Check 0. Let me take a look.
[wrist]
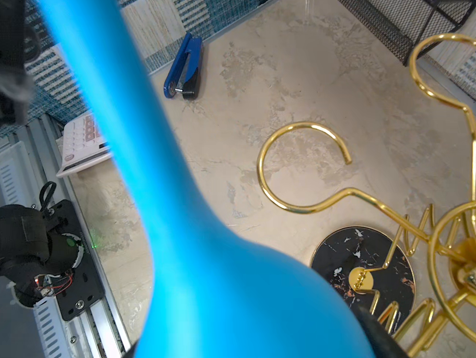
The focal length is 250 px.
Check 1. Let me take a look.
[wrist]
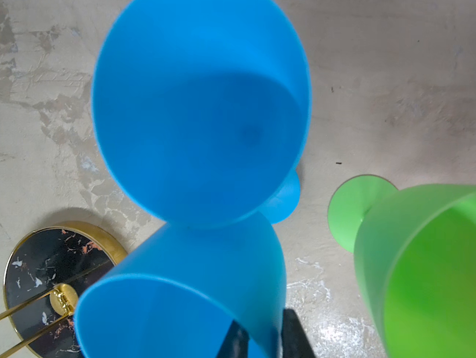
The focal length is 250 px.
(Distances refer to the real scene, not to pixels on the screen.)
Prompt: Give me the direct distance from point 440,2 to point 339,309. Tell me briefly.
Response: Measured point to point, point 440,2 and point 339,309 are 292mm apart.

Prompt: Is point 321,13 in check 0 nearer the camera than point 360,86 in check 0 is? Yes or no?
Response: No.

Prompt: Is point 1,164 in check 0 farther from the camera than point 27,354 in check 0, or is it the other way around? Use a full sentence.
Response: Ranking point 1,164 in check 0 and point 27,354 in check 0 by depth, the farther comes out as point 1,164 in check 0.

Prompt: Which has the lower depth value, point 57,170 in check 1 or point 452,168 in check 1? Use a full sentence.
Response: Weighing point 57,170 in check 1 against point 452,168 in check 1 for camera distance, the nearer is point 452,168 in check 1.

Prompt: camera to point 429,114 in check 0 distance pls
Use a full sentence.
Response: Seen from the camera, point 429,114 in check 0 lies at a depth of 433mm.

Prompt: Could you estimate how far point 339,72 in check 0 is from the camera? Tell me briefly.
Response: The depth of point 339,72 in check 0 is 502mm.

